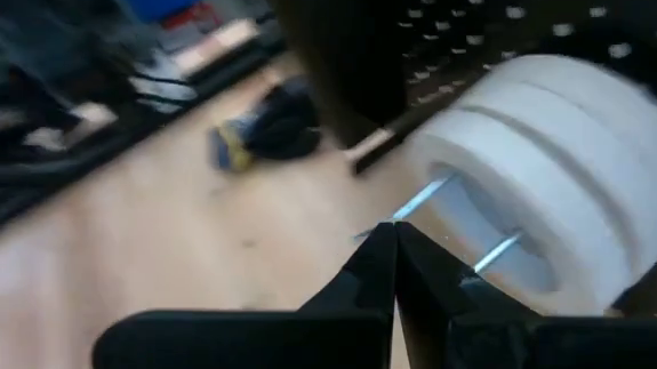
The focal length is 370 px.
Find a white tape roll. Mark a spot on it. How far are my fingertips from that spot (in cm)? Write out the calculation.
Where the fingertips would meet: pixel (393, 233), depth ≈ 10.9 cm
White tape roll: pixel (514, 194), depth ≈ 13.2 cm
Forward = object depth − fingertip depth = 13.2 − 10.9 = 2.3 cm
Right of the fingertips ≈ 4.6 cm
Down from the fingertips ≈ -1.0 cm
Total distance = √(forward² + right² + down²) = √(2.3² + 4.6² + (-1.0)²) = 5.2 cm
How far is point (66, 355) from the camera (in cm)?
35.4
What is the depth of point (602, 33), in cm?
14.7
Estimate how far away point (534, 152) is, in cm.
13.2
